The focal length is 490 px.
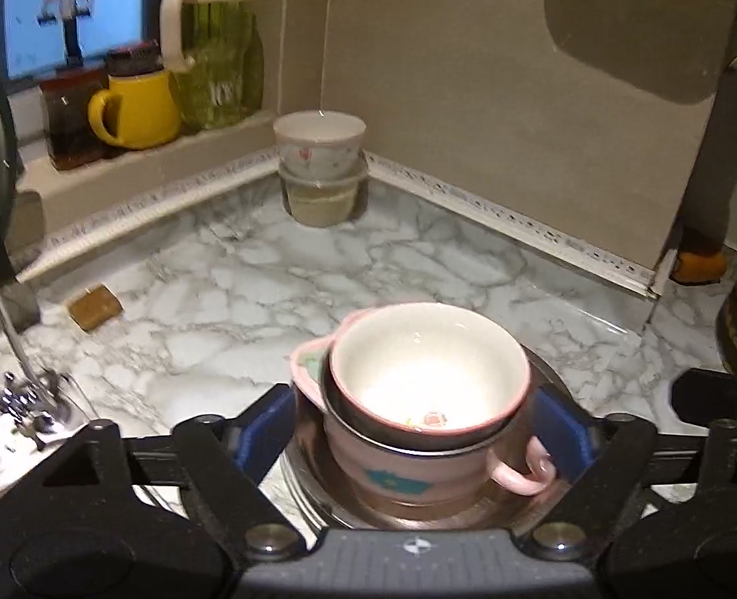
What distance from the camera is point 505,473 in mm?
266

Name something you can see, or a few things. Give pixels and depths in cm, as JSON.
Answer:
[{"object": "thin steel bowl", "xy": [421, 438], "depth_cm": 23.0}, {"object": "marble counter", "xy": [394, 257], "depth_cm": 56.3}, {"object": "pink handled cup-bowl", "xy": [401, 463], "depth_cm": 23.9}]

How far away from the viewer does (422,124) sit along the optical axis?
552mm

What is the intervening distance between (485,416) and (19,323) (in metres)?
0.45

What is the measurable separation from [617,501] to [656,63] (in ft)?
1.41

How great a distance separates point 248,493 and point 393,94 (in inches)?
22.00

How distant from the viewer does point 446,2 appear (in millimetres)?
454

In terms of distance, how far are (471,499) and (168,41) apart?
0.47 metres

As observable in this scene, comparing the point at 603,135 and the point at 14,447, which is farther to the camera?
the point at 603,135

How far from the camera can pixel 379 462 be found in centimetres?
24.4

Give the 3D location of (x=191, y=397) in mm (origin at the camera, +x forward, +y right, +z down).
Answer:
(380, -146, 81)

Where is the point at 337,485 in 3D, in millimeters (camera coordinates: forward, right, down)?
(278, -20, 111)

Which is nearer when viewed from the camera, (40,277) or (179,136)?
(40,277)

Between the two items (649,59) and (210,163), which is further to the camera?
(210,163)

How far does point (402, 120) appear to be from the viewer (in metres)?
0.57

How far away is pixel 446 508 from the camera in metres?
0.27

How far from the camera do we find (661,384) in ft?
1.36

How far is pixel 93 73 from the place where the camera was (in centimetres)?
40.3
